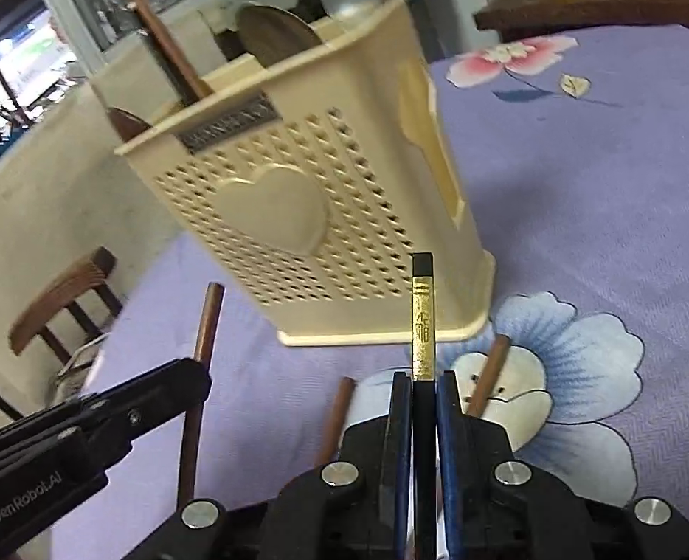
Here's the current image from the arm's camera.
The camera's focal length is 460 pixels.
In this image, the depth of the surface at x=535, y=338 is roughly 20.0 centimetres.
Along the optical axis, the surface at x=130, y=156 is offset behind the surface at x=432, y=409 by 8.4 centimetres.
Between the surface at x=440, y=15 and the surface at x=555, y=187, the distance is 77.0 centimetres.
